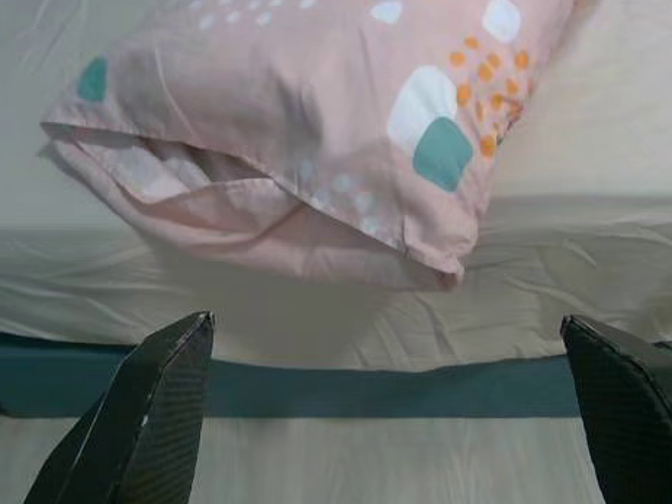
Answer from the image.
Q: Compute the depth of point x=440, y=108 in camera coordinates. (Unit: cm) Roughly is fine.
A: That's 43 cm.
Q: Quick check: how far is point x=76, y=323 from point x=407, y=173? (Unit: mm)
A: Estimated: 417 mm.
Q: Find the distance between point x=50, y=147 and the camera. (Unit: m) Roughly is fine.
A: Maybe 0.60 m.
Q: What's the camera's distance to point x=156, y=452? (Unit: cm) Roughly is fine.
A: 8 cm or so.
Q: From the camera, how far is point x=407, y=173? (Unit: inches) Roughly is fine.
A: Around 17 in.
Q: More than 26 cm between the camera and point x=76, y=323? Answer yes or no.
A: Yes
